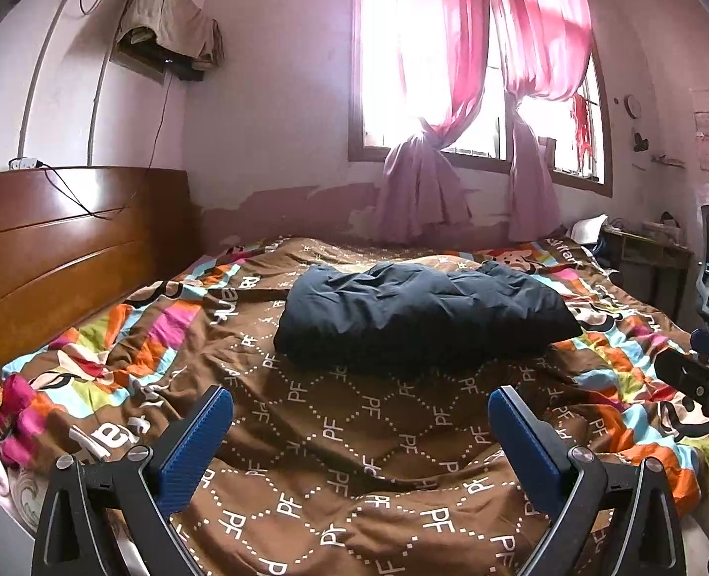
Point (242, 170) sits 1417mm from the camera.
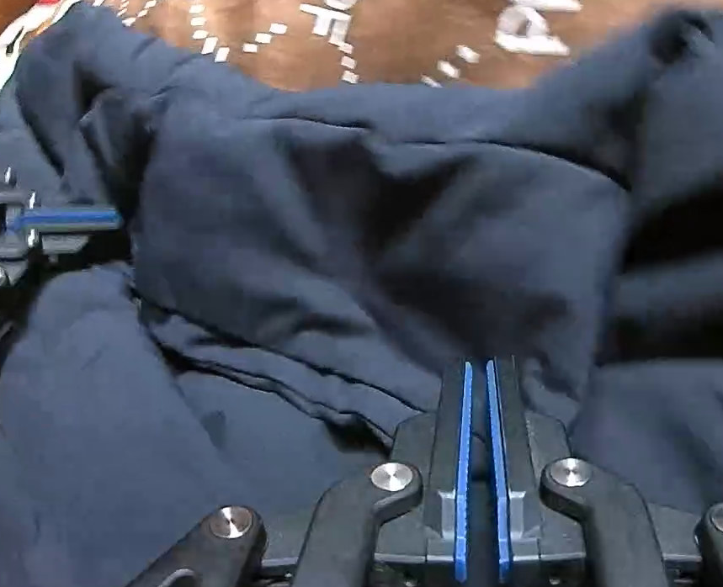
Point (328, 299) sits 141mm from the camera.
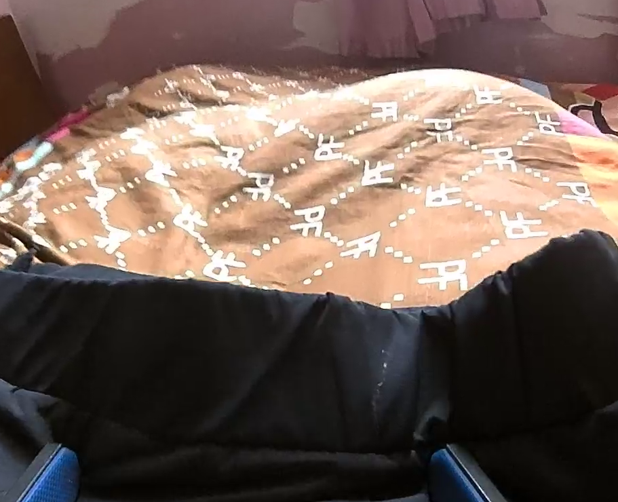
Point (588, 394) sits 86mm from the camera.
